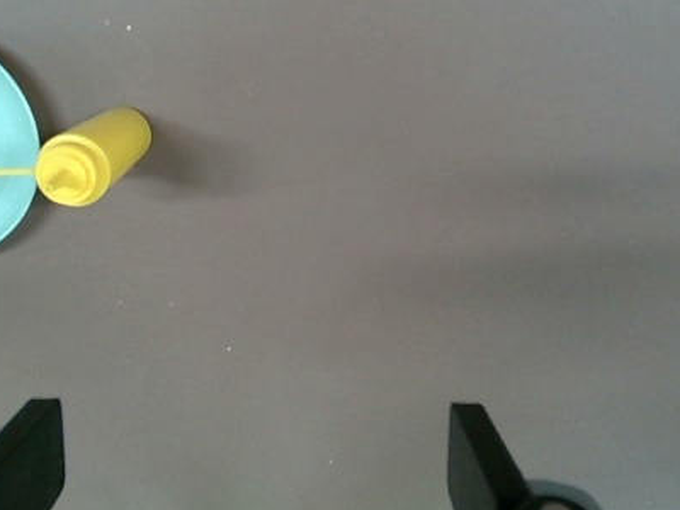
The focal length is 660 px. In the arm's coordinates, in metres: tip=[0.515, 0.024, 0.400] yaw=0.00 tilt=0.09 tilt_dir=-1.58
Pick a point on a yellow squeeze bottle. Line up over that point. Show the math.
Yellow squeeze bottle: at (85, 158)
Going straight down, the gripper lands at: (289, 152)
Gap right in the image ~ -0.124 m
Gap up in the image ~ 0.021 m
Image right, in the arm's axes = (cos(yaw), sin(yaw)) = (cos(0.00), sin(0.00)) = (1.000, 0.000)
Image up, in the arm's axes = (-sin(yaw), cos(yaw)) = (0.000, 1.000)
Move = gap right * image right + gap up * image up = -0.124 * (1.000, 0.000) + 0.021 * (0.000, 1.000) = (-0.124, 0.021) m
Target = tip + move = (0.515, 0.024) + (-0.124, 0.021) = (0.391, 0.045) m
Distance to move = sqrt((-0.124)**2 + 0.021**2) = 0.126 m
Lined up to begin with (within 0.02 m)? 0.126 >= 0.02, so no
